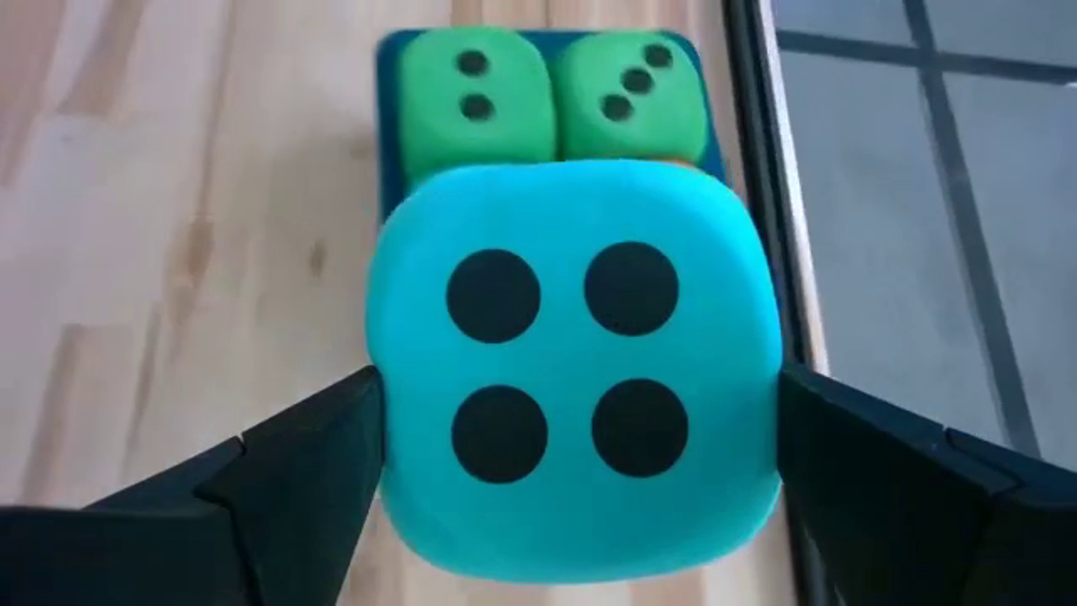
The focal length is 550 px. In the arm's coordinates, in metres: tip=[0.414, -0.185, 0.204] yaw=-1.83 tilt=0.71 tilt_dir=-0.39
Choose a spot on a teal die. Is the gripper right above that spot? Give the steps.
Teal die: at (574, 337)
Going straight down, the gripper lands at: (589, 392)
Offset right in the picture ~ -0.005 m
Offset up in the picture ~ 0.008 m
Picture right, in the arm's axes = (cos(yaw), sin(yaw)) = (cos(-1.83), sin(-1.83)) = (-0.256, -0.967)
Picture up, in the arm's axes = (-sin(yaw), cos(yaw)) = (0.967, -0.256)
Move = offset right * picture right + offset up * picture up = -0.005 * (-0.256, -0.967) + 0.008 * (0.967, -0.256) = (0.009, 0.003) m
Goal = tip + move = (0.414, -0.185) + (0.009, 0.003) = (0.423, -0.182) m
Distance to move = sqrt(0.009**2 + 0.003**2) = 0.009 m
Lined up (within 0.02 m)? 0.009 < 0.02, so yes
